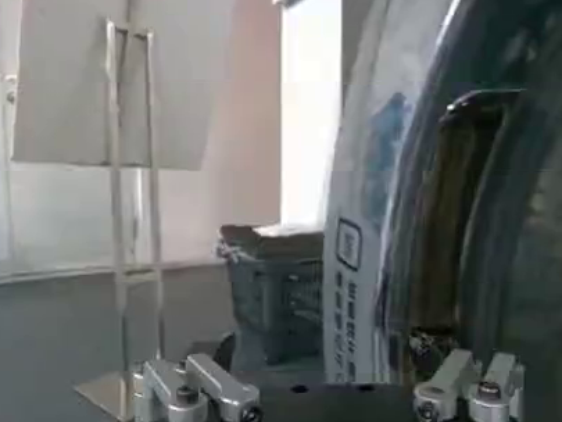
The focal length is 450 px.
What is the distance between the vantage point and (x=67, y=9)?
3.857 ft

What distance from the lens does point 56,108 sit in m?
1.20

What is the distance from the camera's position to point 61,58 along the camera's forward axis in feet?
3.89

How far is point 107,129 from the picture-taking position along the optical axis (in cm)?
130.6

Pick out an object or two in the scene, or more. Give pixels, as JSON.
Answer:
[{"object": "chrome ring", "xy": [410, 152]}]

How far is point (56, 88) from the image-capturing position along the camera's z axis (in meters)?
1.19

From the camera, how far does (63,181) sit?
10.060 ft

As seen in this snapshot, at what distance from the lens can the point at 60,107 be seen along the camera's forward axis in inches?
47.43

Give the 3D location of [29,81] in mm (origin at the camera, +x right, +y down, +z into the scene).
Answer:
(-611, -314, 1138)

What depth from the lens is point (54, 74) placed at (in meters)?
1.18
